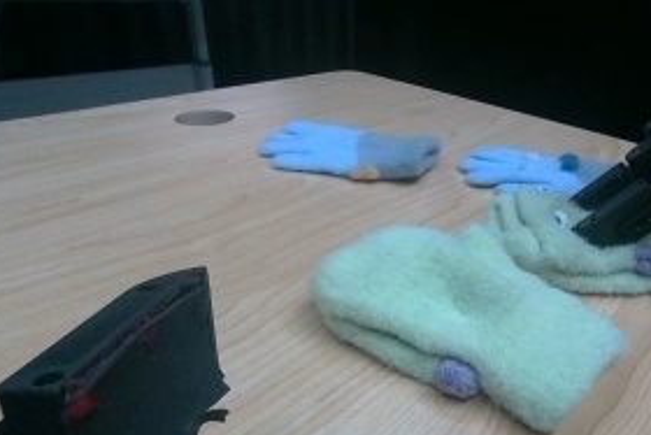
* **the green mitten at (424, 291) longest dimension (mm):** 104
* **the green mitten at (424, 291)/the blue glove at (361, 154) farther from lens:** blue glove
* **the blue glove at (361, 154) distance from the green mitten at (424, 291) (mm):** 183
